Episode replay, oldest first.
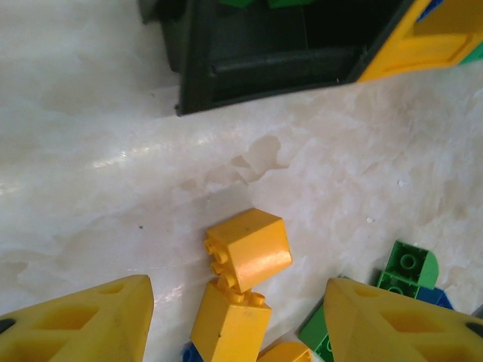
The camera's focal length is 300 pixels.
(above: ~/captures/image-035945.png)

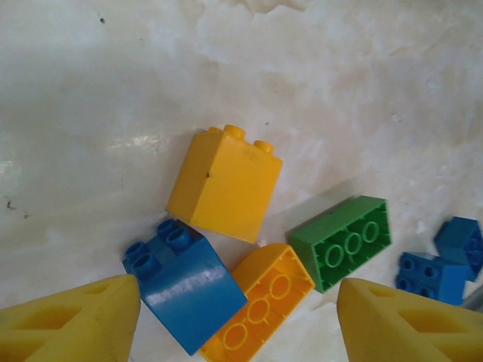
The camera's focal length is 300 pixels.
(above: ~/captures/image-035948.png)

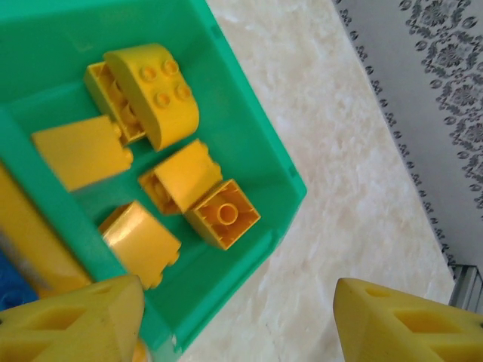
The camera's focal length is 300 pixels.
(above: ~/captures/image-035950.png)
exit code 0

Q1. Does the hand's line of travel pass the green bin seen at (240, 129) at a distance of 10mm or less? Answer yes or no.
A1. no

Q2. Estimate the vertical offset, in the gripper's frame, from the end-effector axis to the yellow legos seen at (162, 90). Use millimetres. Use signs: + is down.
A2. -45

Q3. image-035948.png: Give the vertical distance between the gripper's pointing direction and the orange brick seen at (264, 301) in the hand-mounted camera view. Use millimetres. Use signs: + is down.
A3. +44

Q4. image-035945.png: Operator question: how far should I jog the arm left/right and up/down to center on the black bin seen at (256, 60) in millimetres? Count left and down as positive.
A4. [-8, -63]

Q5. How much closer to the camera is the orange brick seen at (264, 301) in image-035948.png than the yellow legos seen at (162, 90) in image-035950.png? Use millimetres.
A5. 25

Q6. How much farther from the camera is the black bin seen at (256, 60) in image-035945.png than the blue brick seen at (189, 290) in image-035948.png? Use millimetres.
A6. 28

